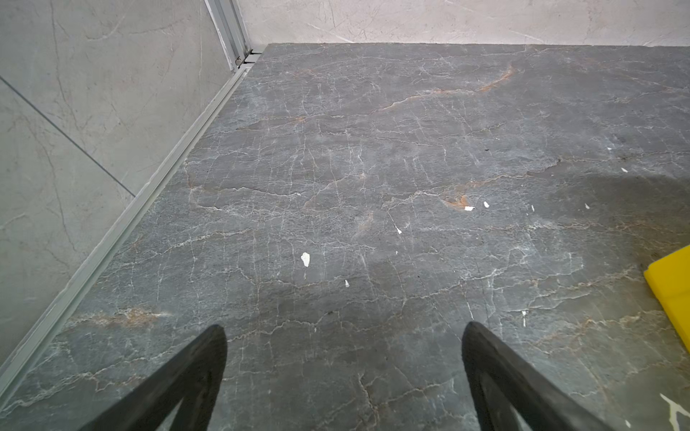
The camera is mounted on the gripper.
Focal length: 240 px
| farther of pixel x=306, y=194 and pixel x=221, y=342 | Pixel x=306, y=194 |
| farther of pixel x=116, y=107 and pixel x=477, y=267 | Pixel x=116, y=107 |
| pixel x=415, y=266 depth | 17 cm |
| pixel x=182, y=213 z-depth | 21 cm |
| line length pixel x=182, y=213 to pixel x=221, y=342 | 15 cm |
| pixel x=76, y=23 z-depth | 22 cm |
